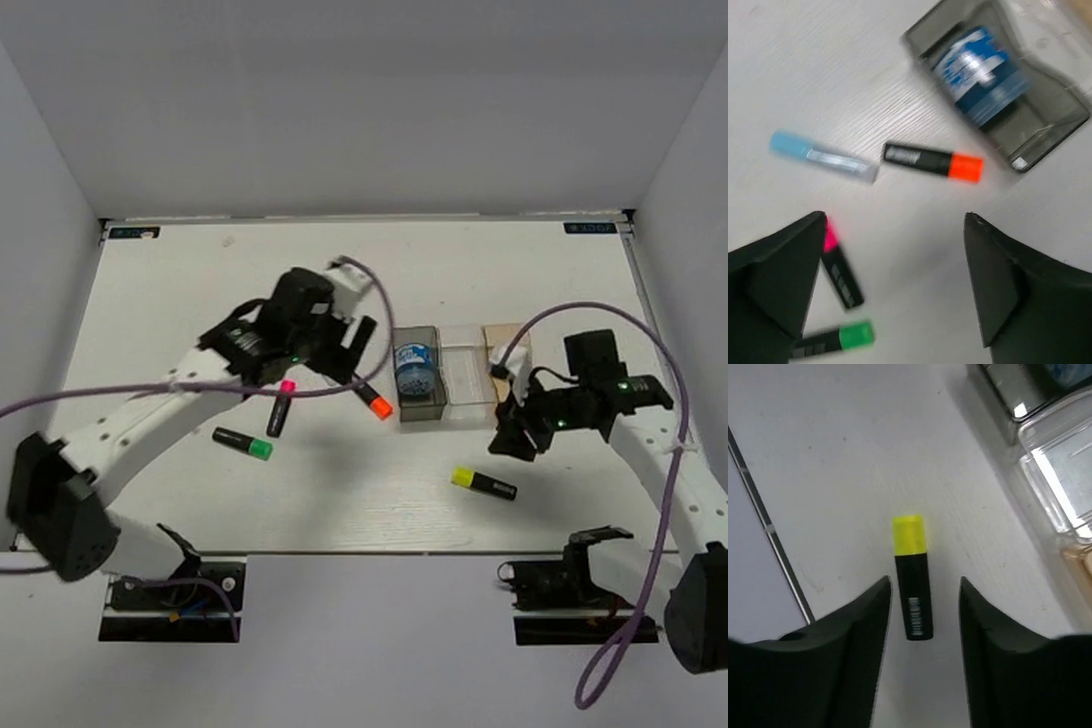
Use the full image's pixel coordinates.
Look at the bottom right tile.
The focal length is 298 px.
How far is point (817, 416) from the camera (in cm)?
26.9
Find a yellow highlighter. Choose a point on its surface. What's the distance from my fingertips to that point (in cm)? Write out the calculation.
Where the fingertips would meet: pixel (924, 583), depth ≈ 14.9 cm
Yellow highlighter: pixel (912, 584), depth ≈ 24.8 cm
Forward = object depth - fingertip depth = 24.8 - 14.9 = 9.9 cm
Right of the fingertips ≈ -1.4 cm
Down from the fingertips ≈ 1.1 cm
Straight-line distance = √(forward² + right² + down²) = √(9.9² + (-1.4)² + 1.1²) = 10.1 cm
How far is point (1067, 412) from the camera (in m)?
0.226
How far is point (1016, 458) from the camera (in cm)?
23.7
